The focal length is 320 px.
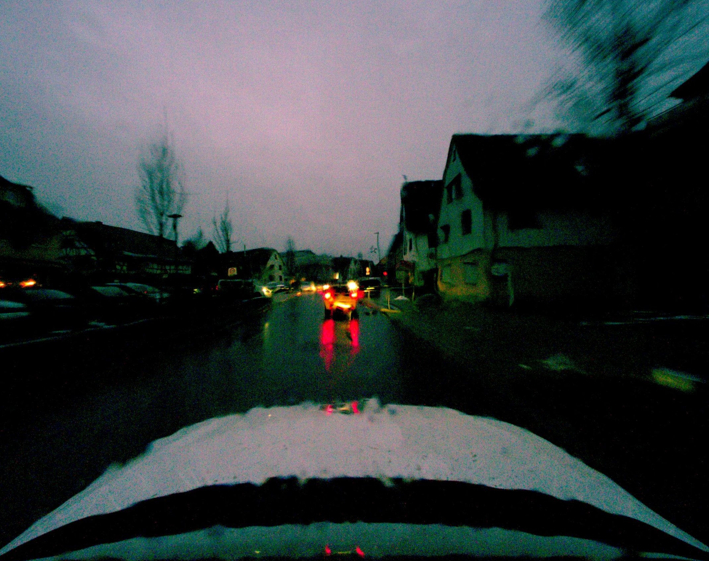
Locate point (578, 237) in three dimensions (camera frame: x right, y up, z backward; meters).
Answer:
(10.95, 2.09, -16.30)

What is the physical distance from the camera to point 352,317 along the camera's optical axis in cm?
1481

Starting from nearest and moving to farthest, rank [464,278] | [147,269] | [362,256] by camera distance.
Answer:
[464,278] < [147,269] < [362,256]

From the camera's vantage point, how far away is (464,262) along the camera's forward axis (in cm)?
1879

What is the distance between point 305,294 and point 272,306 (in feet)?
102

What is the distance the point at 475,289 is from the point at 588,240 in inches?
221

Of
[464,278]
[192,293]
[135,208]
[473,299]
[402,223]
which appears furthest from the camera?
[402,223]

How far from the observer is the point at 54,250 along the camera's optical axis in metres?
24.7

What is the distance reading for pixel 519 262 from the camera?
1621 centimetres

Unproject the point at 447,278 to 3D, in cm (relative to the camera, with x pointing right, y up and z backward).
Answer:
(624, 16, -2213)

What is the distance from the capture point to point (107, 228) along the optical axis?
148 ft

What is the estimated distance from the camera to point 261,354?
6.92 meters

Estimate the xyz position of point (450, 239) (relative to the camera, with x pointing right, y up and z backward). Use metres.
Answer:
(6.17, 2.61, -21.02)

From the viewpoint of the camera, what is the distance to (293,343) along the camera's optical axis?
8.18 meters

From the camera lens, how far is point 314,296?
48.7 ft

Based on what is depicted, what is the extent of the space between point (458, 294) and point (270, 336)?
45.9 feet

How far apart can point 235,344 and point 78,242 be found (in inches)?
1767

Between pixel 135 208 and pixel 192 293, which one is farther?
pixel 192 293

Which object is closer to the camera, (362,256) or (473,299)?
(473,299)

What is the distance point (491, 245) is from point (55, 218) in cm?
3304

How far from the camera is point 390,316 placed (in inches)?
532

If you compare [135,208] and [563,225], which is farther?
[563,225]

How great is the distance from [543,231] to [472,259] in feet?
11.2
